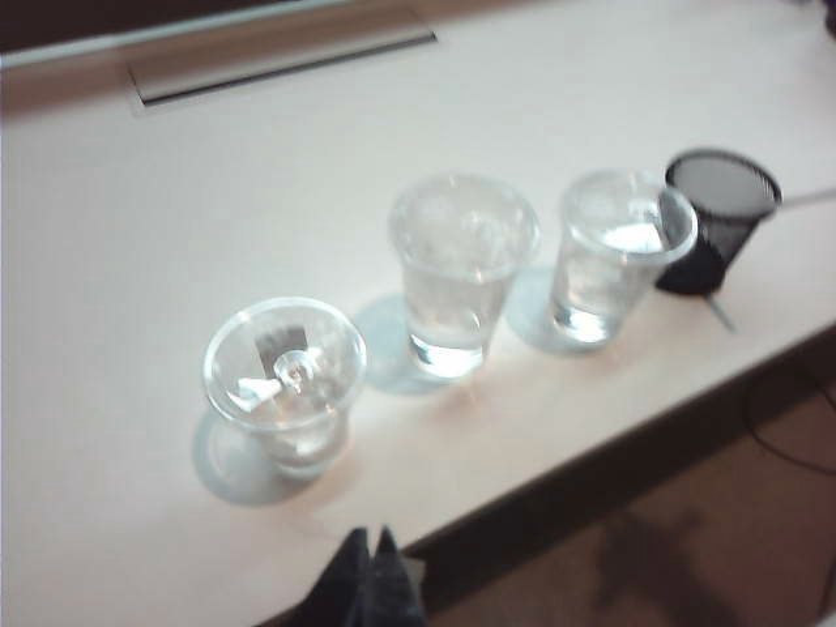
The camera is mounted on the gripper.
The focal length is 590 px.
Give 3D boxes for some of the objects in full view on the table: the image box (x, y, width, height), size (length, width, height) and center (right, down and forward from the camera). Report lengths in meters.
1. clear plastic cup: [202, 298, 165, 180], [0.091, 0.087, 0.108], [-0.081, 0.059, 0.398] m
2. clear plastic cup: [389, 174, 150, 204], [0.091, 0.084, 0.147], [0.028, -0.012, 0.432] m
3. clear plastic cup: [550, 171, 148, 174], [0.091, 0.084, 0.123], [0.148, -0.032, 0.467] m

